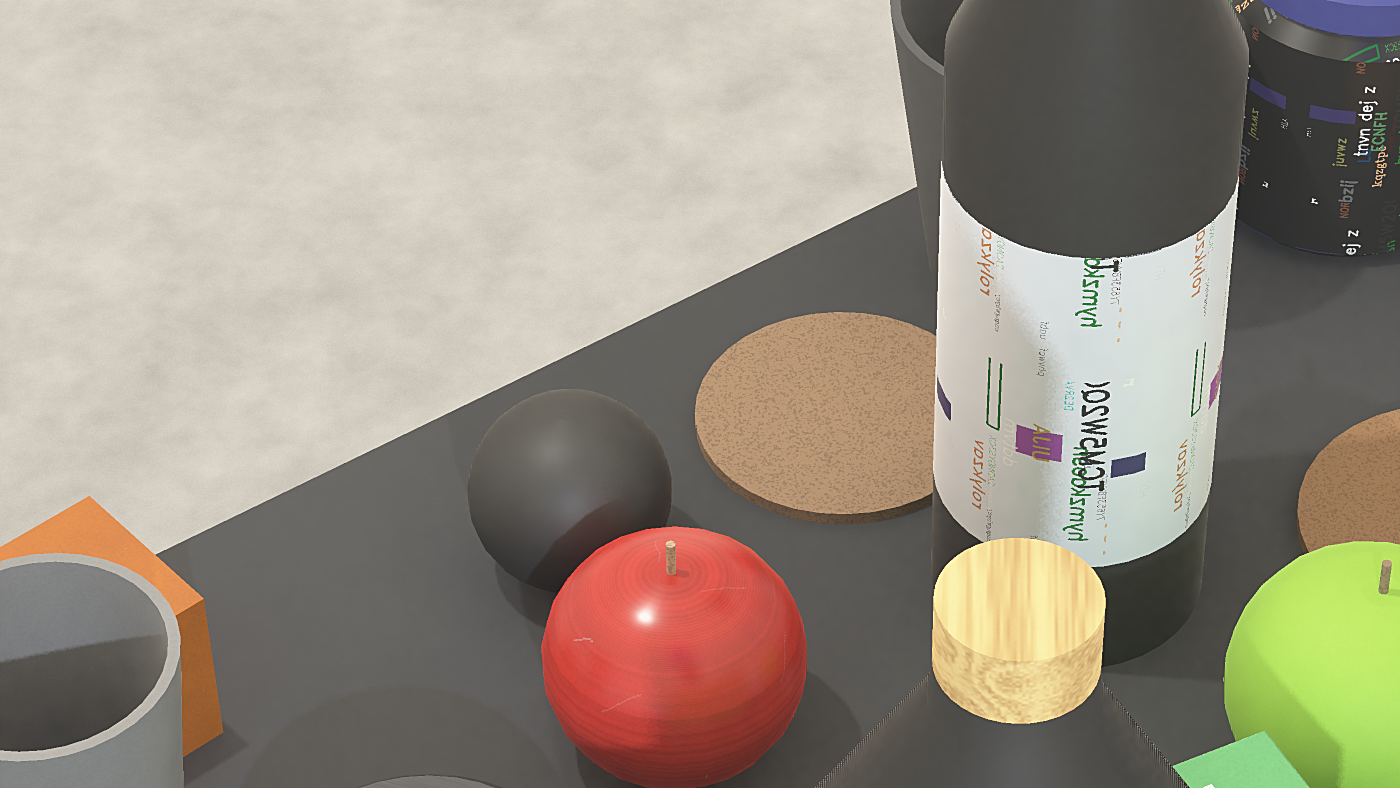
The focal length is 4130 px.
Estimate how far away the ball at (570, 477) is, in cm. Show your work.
True span ≈ 5.5 cm
Endpoints: (478, 534), (649, 429)
Span in the image = √((649 - 478)² + (534 - 429)²) = 201 px
Depth = focal length × true span / span in the image = 4130 × 5.5 / 201 = 113.0 cm
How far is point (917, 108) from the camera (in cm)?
118.9
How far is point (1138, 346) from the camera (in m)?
1.053
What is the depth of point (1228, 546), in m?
1.166
